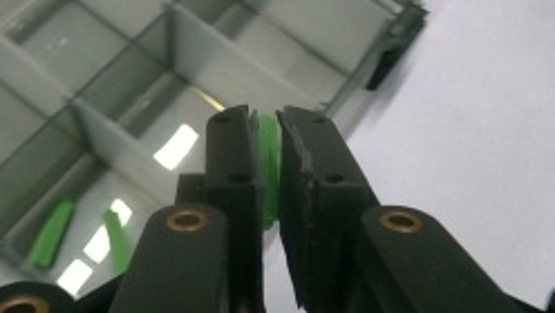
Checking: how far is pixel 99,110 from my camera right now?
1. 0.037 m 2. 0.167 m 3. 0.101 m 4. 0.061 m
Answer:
2. 0.167 m
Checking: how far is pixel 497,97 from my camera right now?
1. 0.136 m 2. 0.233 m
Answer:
2. 0.233 m
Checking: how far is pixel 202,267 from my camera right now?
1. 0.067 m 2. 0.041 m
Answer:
1. 0.067 m
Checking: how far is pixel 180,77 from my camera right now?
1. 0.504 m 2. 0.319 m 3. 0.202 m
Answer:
3. 0.202 m
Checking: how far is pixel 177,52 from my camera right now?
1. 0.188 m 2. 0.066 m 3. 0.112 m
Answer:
1. 0.188 m
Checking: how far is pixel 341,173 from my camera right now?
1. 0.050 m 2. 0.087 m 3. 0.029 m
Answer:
2. 0.087 m
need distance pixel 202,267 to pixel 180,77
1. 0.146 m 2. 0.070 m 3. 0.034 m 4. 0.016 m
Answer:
1. 0.146 m
